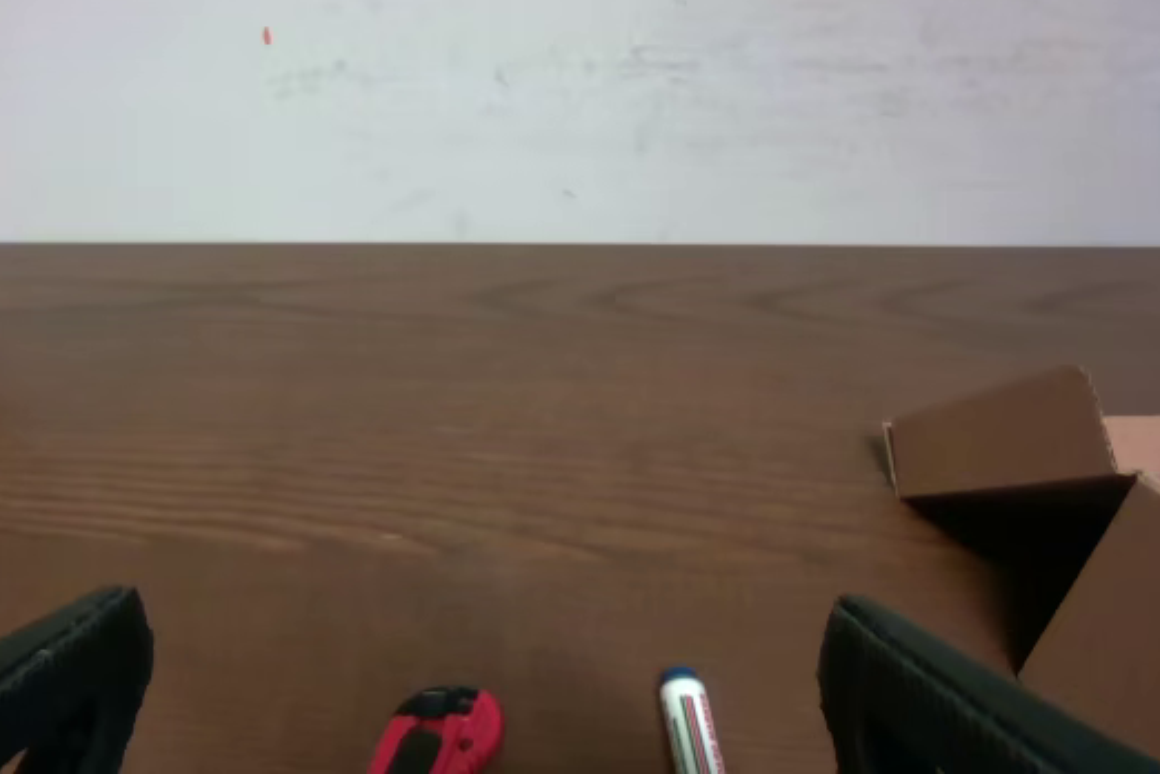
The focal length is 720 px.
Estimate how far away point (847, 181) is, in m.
0.547
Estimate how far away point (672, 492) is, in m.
0.353
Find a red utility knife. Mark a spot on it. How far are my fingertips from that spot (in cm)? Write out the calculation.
Where the fingertips would meet: pixel (472, 630), depth ≈ 9.5 cm
Red utility knife: pixel (441, 739), depth ≈ 24.0 cm
Ahead = object depth − fingertip depth = 24.0 − 9.5 = 14.5 cm
Right of the fingertips ≈ -1.2 cm
Down from the fingertips ≈ 8.8 cm
Total distance = √(ahead² + right² + down²) = √(14.5² + (-1.2)² + 8.8²) = 17.0 cm
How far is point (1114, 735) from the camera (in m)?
0.216
